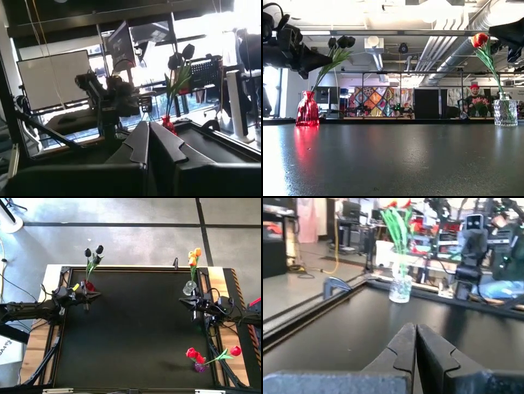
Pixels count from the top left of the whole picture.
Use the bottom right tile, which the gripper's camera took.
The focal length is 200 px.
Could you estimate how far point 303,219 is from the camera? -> The camera is 4.81 metres from point 303,219.
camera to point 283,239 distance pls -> It's 3.54 metres away.
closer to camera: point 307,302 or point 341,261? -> It's point 307,302.
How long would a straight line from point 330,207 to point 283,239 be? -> Best guess: 2.02 metres.
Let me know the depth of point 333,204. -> About 5.09 metres.
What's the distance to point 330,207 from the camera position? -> The depth is 5.10 metres.
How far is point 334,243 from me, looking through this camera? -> The depth is 5.36 metres.
